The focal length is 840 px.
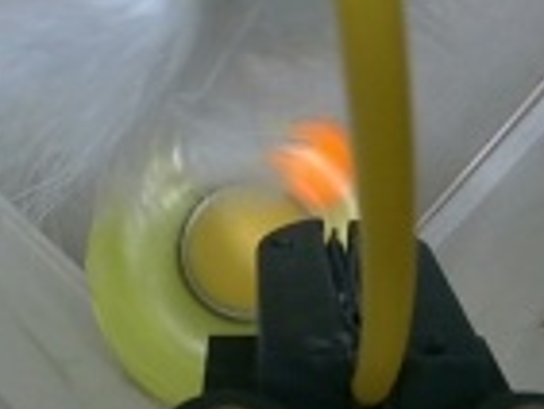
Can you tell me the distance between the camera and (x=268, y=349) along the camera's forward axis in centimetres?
8.5

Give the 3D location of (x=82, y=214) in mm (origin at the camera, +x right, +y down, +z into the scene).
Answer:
(-68, 4, 300)

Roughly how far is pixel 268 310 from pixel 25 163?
22.6cm

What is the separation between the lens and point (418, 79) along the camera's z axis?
1.034ft

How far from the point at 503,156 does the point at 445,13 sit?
57mm

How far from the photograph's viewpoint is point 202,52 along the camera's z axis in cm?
30.4

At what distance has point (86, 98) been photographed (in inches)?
11.81

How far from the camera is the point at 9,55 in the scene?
304 mm

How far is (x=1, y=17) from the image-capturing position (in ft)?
1.007

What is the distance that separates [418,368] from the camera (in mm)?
80

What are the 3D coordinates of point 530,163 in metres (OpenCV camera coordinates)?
(0.092, -0.014, 0.300)

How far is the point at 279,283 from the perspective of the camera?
3.99 inches

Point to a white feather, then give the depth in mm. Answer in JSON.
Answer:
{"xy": [44, 48], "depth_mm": 303}
